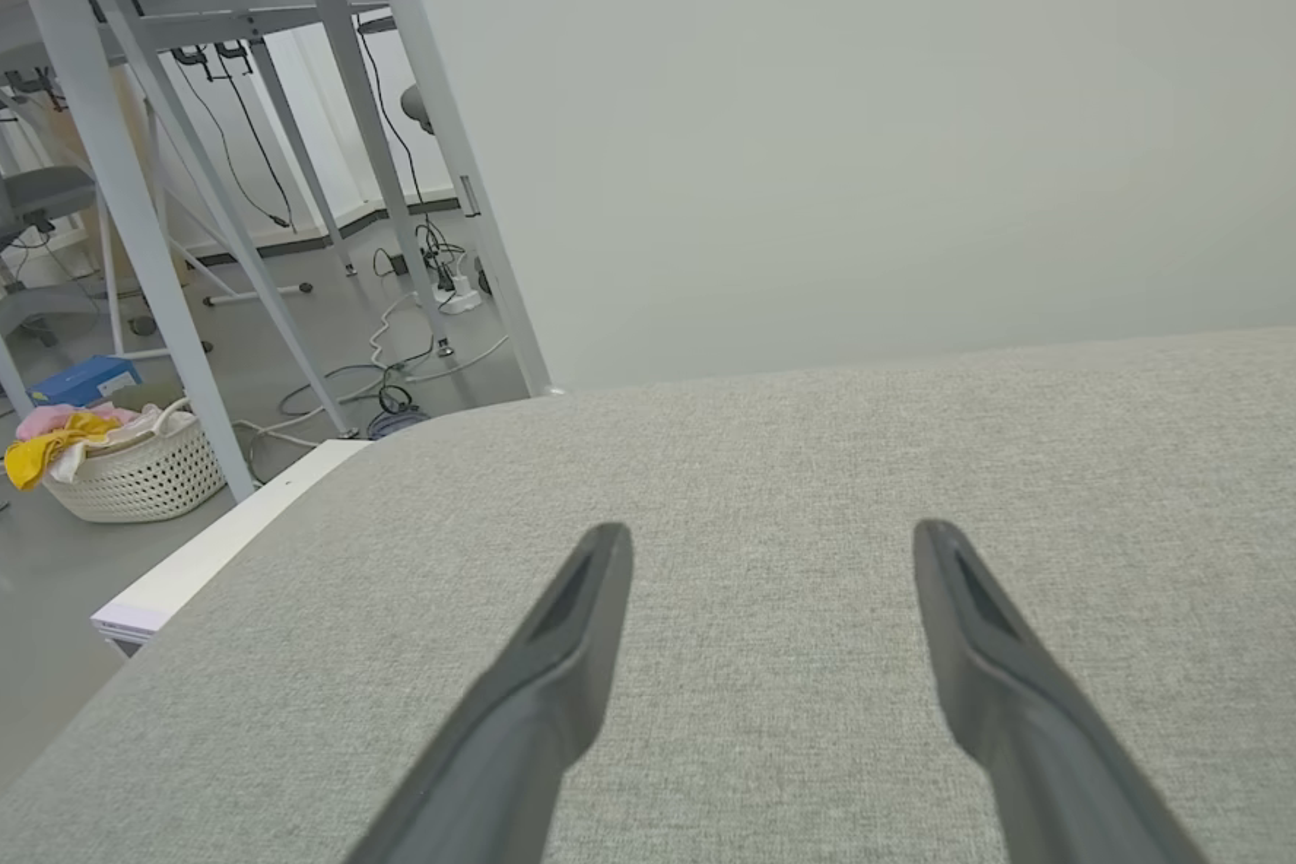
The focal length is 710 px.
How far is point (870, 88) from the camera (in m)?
0.54
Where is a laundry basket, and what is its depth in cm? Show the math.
Pixel: (142, 482)
Opposite edges: (117, 448), (156, 520)
Apparent size = √((156 − 117)² + (520 − 448)²) = 82 px
Physical size ≈ 13.1 cm
Distance from the camera = focal length × physical size ÷ apparent size = 710 × 13.1 ÷ 82 = 113.4 cm
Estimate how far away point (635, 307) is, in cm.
68.5
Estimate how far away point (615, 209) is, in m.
0.63
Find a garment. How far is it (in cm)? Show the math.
Pixel: (25, 457)
Opposite edges: (9, 475), (97, 413)
Apparent size = √((97 − 9)² + (475 − 413)²) = 108 px
Physical size ≈ 17.1 cm
Distance from the camera = focal length × physical size ÷ apparent size = 710 × 17.1 ÷ 108 = 112.4 cm
